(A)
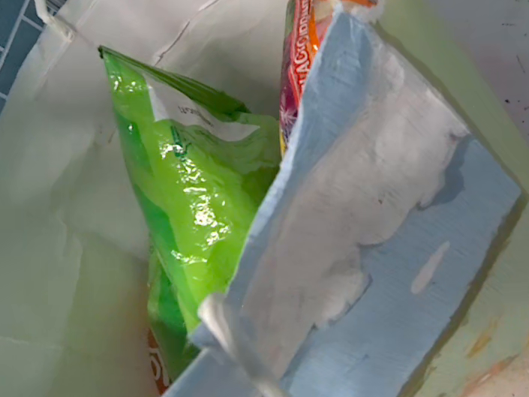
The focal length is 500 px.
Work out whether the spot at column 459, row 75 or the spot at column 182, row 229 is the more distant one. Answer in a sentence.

That would be the spot at column 182, row 229.

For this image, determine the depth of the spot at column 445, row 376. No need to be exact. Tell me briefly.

Looks like 23cm.

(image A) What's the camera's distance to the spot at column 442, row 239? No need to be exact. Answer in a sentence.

The depth is 17cm.

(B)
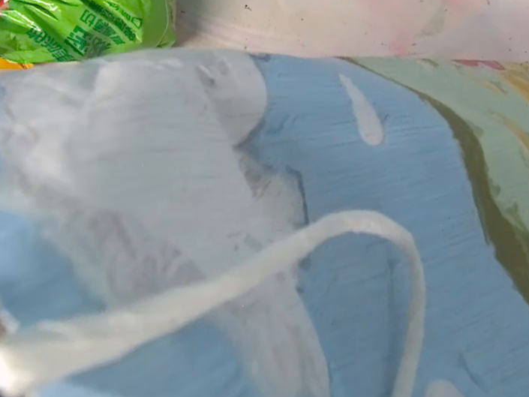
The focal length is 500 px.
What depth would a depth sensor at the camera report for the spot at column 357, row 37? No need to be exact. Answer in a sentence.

It's 37cm away.

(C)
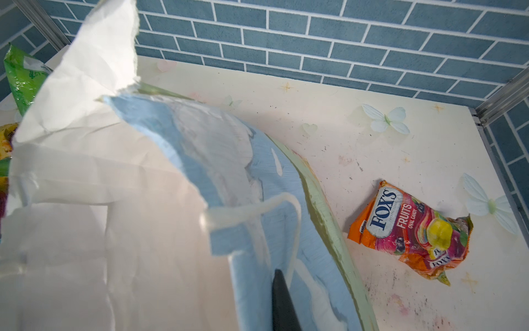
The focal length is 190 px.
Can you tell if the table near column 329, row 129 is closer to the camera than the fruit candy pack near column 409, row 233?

No.

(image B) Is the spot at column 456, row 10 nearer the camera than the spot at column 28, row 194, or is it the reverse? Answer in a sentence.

That's the spot at column 28, row 194.

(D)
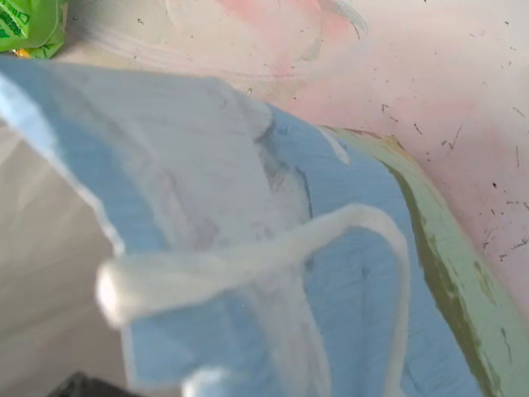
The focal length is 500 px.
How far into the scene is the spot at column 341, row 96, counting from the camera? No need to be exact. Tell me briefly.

40cm, roughly.

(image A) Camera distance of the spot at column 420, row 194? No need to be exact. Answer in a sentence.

I'd say 16cm.

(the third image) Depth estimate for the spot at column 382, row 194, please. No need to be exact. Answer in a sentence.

It's 33cm away.

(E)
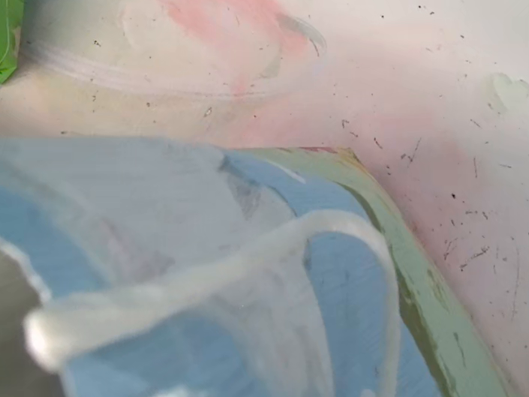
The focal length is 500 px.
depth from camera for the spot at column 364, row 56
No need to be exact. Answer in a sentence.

It's 43cm away.

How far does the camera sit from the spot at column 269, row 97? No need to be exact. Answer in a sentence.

The camera is 41cm from the spot at column 269, row 97.

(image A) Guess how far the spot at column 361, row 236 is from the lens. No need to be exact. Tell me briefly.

Roughly 15cm.

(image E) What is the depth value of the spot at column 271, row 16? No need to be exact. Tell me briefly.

Maybe 44cm.

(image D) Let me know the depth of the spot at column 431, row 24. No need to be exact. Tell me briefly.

Around 42cm.

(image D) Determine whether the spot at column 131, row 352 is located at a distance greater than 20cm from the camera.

No.

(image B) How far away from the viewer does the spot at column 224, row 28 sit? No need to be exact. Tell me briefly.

Roughly 40cm from the viewpoint.

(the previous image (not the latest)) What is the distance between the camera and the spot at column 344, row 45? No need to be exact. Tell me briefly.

Estimated at 42cm.

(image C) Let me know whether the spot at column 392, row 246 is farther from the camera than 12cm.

Yes.

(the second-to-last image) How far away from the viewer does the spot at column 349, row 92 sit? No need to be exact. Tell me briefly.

40cm.

